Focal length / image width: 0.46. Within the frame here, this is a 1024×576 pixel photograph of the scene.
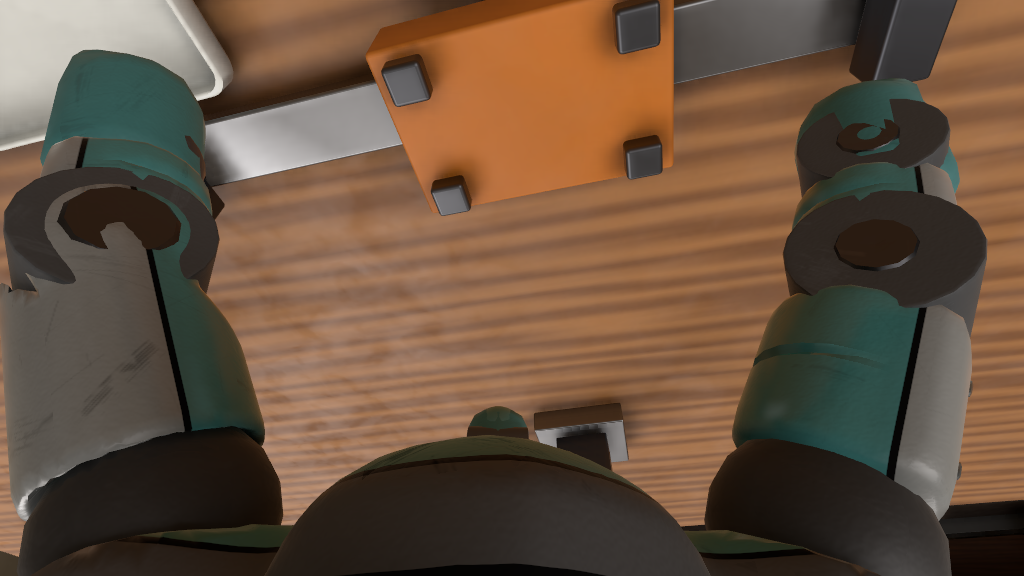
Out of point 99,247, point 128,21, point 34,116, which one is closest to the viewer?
point 99,247

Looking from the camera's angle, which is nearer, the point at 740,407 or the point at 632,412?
the point at 740,407

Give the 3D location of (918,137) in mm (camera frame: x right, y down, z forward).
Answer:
(64, -24, 77)

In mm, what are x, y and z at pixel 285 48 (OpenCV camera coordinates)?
(-110, -116, 235)

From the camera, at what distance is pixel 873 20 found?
0.206m

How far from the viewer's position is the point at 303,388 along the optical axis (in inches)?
17.47

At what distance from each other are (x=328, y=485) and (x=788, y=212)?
0.570 m

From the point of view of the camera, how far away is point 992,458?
1.773 feet

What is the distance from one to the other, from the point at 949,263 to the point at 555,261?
0.897 feet

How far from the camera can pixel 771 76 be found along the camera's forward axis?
24.5 cm

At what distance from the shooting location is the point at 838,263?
0.069 metres

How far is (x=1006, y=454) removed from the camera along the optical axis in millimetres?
534

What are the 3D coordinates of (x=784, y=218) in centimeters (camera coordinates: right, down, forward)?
(17.2, -4.4, 30.7)

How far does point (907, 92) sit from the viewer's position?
3.40 inches

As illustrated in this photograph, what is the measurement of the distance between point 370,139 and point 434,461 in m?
0.250

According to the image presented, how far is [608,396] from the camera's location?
1.485ft

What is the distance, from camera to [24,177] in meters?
0.287

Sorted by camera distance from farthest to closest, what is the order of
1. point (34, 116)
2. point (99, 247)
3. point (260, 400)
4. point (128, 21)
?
point (260, 400) → point (34, 116) → point (128, 21) → point (99, 247)

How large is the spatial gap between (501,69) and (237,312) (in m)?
0.290

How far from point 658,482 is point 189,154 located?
61.0cm

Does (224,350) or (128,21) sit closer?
(224,350)

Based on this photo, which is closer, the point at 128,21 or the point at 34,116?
the point at 128,21

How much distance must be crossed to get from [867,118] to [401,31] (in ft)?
0.582
